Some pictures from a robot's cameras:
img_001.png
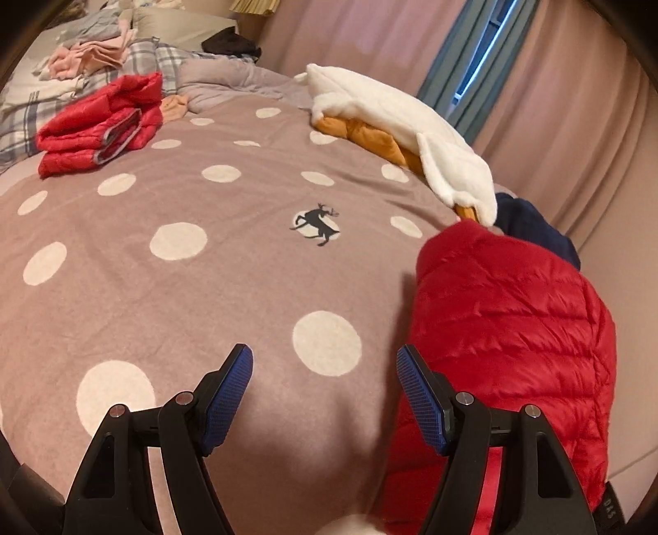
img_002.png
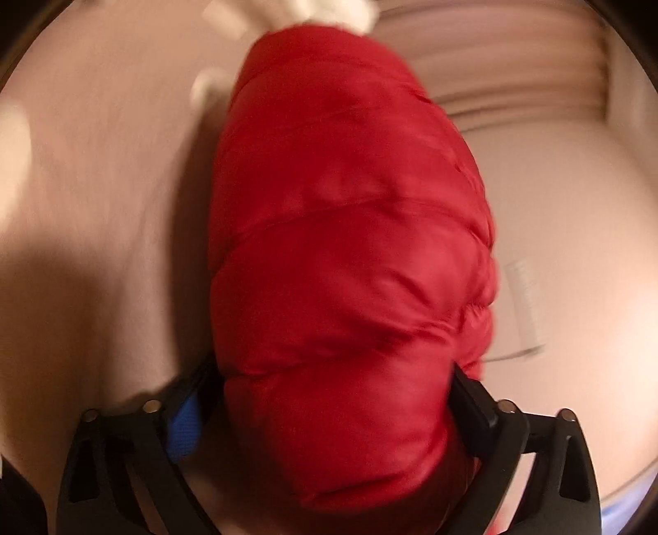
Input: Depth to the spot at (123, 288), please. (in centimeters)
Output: 6.4 cm
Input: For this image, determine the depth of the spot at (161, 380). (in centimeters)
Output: 6.8 cm
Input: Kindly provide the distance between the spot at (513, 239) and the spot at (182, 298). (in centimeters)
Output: 117.4 cm
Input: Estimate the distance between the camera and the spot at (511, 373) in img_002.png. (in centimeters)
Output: 73.2 cm
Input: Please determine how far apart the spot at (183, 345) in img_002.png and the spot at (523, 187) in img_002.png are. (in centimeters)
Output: 136.9 cm
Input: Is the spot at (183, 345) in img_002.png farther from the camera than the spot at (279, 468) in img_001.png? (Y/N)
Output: N
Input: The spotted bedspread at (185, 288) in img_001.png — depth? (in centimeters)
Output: 20.5 cm
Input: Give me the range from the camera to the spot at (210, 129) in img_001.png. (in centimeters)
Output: 48.9 cm
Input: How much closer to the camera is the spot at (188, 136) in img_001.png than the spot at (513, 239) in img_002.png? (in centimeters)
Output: 43.2 cm
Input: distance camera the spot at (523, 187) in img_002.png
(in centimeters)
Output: 89.4 cm
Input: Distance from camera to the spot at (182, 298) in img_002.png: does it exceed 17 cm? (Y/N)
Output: N
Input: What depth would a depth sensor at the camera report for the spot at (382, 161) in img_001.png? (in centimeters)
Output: 52.0 cm
